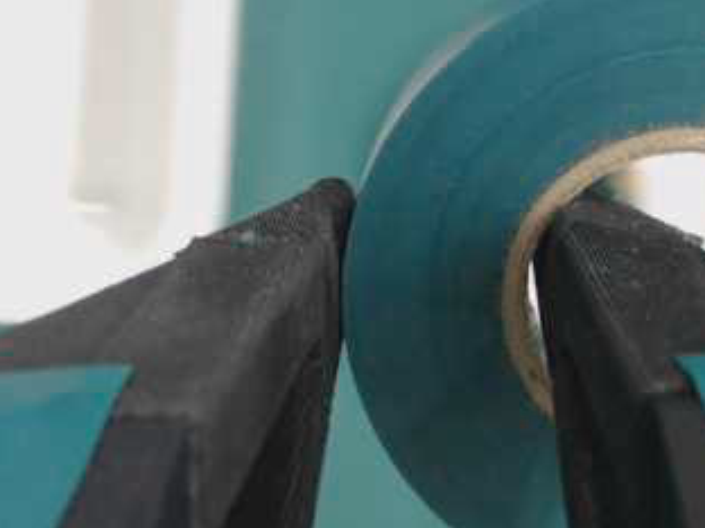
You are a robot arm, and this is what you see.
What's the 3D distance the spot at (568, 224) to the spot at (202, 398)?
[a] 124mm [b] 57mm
[b]
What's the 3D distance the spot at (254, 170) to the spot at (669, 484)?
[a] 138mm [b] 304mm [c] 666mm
[b]
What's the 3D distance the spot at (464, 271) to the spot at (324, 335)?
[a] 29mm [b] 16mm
[b]
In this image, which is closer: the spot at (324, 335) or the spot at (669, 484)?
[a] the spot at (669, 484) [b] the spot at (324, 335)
[a]
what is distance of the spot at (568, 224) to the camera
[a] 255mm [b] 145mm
[b]
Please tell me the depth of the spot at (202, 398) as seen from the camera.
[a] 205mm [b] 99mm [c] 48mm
[b]
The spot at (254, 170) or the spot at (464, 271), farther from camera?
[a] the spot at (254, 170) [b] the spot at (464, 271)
[a]
